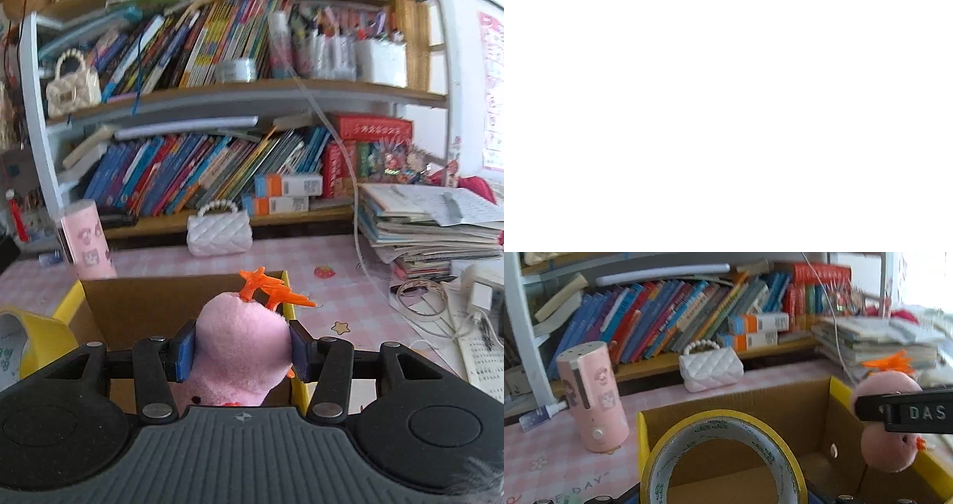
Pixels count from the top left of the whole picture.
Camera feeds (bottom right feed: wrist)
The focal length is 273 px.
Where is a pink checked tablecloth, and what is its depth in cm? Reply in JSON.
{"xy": [524, 458], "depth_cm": 39.8}
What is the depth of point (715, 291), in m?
0.612
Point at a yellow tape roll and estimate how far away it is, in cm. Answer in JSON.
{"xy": [652, 476], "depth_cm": 12.0}
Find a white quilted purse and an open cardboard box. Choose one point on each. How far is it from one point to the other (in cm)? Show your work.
White quilted purse: at (710, 367), depth ≈ 54.9 cm
Open cardboard box: at (816, 399), depth ≈ 33.3 cm
Offset across the image ≈ 16.7 cm
Depth offset = 54.9 - 33.3 = 21.6 cm
Distance = sqrt(offset across the image^2 + depth offset^2) = sqrt(16.7^2 + 21.6^2) = 27.3 cm
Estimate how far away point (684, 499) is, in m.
0.327
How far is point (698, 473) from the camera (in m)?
0.342
